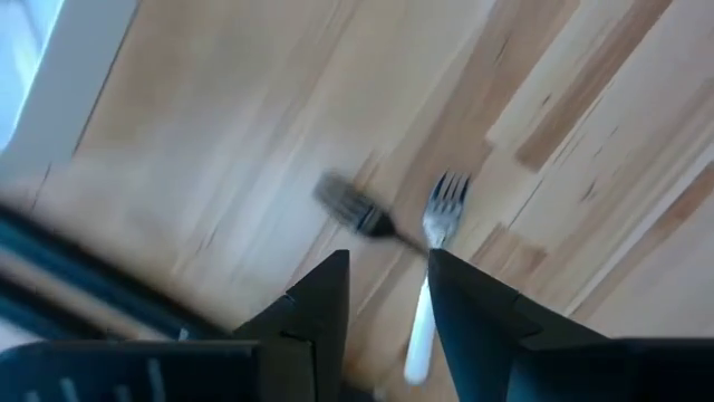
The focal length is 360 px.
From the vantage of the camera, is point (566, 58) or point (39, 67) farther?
point (566, 58)

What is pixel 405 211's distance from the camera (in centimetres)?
24.7

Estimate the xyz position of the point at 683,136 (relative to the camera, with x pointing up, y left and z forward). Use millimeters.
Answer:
(43, -207, 228)

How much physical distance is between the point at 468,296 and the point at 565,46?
0.210 metres

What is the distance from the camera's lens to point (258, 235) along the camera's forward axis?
255 mm

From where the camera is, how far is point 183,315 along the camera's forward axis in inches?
10.42

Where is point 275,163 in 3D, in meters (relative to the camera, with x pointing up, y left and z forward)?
(0.027, 0.057, 0.243)

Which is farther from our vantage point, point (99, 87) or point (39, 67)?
point (99, 87)

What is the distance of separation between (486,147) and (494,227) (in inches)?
2.15

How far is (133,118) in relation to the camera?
239 millimetres

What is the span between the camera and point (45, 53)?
7.06 inches

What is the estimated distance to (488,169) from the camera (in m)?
0.238

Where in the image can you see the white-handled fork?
(424, 293)

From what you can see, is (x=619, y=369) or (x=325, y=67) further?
(x=325, y=67)

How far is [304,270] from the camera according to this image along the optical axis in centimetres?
26.1

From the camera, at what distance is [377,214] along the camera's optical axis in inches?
9.70

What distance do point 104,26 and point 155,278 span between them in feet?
0.554

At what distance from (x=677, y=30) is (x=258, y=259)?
0.303m
